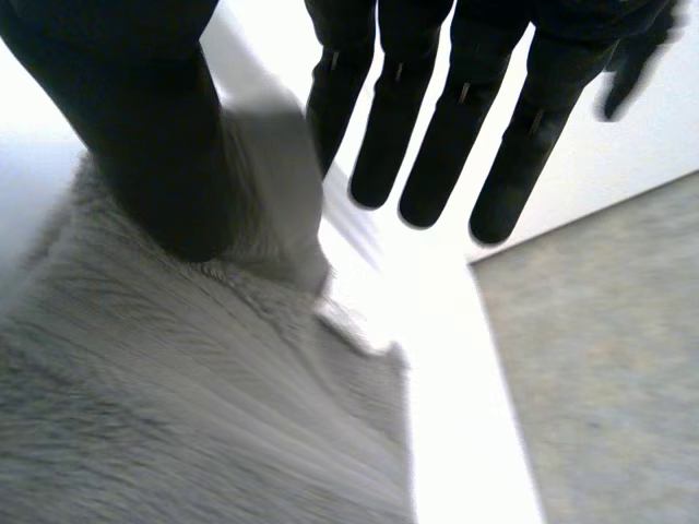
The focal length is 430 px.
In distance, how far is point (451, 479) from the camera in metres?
0.325

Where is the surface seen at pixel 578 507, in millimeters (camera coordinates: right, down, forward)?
(294, 315, 539)

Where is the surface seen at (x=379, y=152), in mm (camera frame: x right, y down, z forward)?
(11, -35, 141)

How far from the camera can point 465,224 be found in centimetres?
79.0

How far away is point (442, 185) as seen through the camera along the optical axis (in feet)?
0.454

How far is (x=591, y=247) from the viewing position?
29.58 inches

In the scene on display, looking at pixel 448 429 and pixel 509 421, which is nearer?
pixel 448 429

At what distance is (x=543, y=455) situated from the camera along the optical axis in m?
0.596

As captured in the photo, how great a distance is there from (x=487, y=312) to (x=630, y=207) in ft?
1.020

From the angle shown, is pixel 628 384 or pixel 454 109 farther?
pixel 628 384

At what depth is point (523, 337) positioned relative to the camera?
0.721 meters

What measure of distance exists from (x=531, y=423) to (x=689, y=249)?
36.2cm

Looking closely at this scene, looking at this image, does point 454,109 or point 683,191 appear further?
point 683,191

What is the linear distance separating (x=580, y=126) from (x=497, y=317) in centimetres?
34.2

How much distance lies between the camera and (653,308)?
63.1 centimetres

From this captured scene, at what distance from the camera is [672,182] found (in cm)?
73.4

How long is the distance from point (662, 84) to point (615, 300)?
32.1 centimetres
